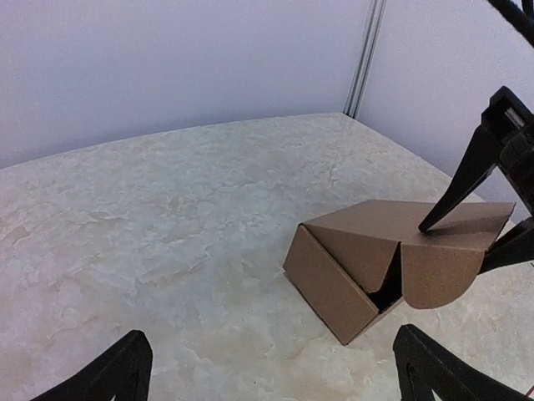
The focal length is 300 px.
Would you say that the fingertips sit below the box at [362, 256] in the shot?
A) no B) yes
B
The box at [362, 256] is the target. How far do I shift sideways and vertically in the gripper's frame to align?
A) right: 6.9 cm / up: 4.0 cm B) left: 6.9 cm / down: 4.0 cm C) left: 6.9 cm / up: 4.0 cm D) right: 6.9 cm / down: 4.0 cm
D
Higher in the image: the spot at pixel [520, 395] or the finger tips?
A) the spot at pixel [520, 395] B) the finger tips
B
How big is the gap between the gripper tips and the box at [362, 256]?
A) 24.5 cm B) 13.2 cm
B
